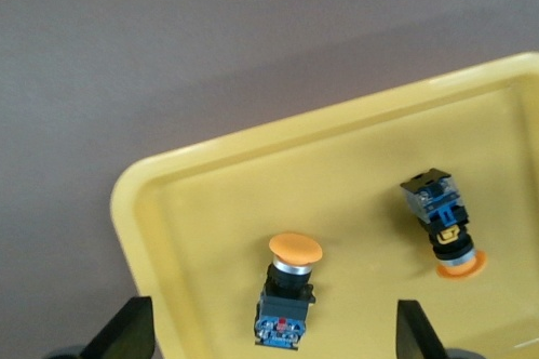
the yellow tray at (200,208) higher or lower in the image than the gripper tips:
higher
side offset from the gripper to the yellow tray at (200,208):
67mm to the left
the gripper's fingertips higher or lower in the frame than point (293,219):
lower
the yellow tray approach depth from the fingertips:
149mm
